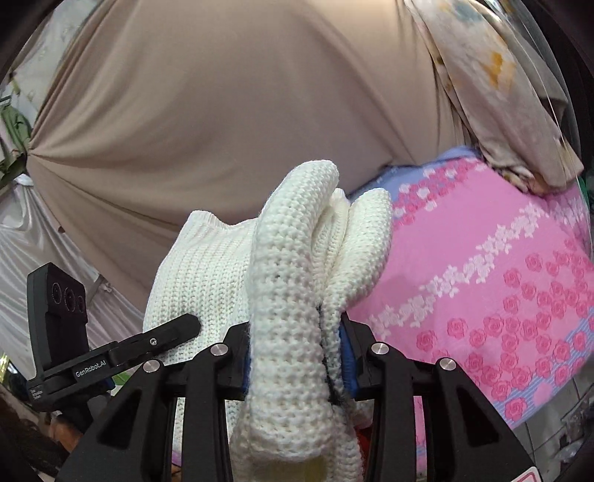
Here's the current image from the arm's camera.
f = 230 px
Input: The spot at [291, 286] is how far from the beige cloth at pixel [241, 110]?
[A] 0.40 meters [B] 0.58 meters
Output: B
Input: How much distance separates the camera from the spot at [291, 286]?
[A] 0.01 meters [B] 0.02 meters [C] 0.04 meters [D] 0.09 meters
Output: D
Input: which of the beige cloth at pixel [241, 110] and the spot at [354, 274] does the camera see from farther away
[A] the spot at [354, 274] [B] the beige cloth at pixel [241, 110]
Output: B
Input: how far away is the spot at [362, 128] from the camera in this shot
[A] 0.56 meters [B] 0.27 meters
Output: A
